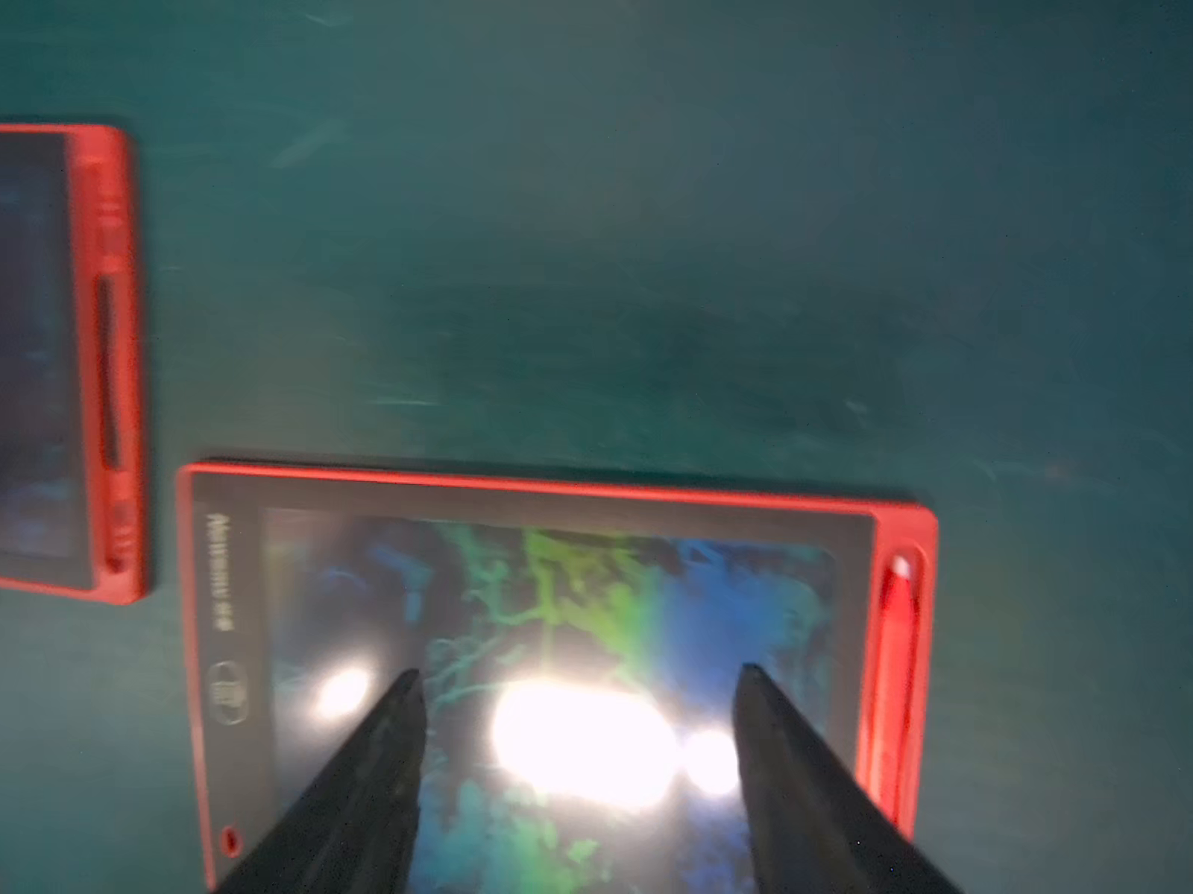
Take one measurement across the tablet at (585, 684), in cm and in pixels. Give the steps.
True span ~ 23.2 cm
Edge pixels: (189, 673), (924, 694)
Span in the image = sqrt((924 - 189)**2 + (694 - 673)**2) = 735 px
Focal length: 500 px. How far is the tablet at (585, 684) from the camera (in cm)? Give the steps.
Depth = focal length * true span / span in the image = 500 * 23.2 / 735 = 15.8 cm
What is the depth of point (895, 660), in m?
0.140
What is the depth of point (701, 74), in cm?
13.3
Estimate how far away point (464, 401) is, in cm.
15.1
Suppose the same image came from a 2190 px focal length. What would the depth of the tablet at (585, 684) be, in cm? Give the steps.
Depth = focal length * true span / span in the image = 2190 * 23.2 / 735 = 69.1 cm
